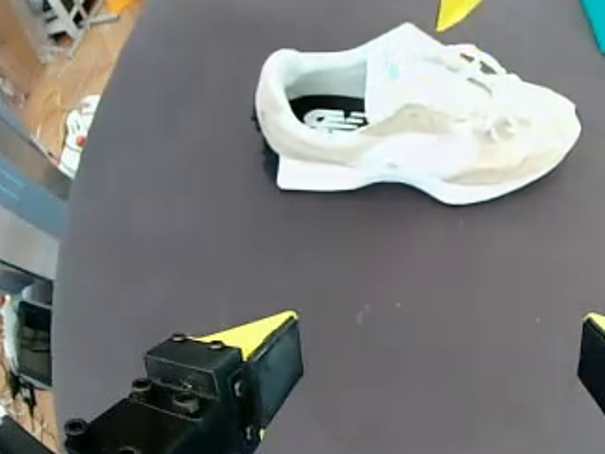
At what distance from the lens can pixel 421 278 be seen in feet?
1.04

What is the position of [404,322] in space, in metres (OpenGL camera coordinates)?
(0.081, -0.080, -0.311)

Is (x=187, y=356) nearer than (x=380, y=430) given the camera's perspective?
Yes

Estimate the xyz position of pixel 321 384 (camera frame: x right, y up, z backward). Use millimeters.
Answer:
(8, -130, -310)

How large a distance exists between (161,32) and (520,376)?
1.873ft

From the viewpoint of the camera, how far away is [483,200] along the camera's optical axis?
1.032 feet

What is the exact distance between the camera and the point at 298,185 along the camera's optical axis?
0.35 m

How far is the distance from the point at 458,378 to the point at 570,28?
1.455 ft

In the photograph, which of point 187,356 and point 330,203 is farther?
point 330,203

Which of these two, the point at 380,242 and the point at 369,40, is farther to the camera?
the point at 369,40

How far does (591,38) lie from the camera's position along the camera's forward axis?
1.168 ft

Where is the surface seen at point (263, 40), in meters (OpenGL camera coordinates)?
(-0.058, 0.213, -0.427)

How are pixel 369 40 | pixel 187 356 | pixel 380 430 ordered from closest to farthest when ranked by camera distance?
pixel 187 356 → pixel 380 430 → pixel 369 40

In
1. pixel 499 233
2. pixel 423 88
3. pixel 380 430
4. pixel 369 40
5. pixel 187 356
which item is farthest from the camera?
pixel 369 40

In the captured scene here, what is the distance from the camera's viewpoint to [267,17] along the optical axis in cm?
43.9

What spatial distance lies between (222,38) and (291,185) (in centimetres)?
22.9

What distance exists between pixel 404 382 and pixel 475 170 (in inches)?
7.26

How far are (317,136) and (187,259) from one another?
0.17m

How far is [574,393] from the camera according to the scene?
0.26 meters

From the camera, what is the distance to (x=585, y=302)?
0.919ft

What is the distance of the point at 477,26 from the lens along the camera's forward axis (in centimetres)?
38.6

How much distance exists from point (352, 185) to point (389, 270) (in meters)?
0.08

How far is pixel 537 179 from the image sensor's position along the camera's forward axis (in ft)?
1.05
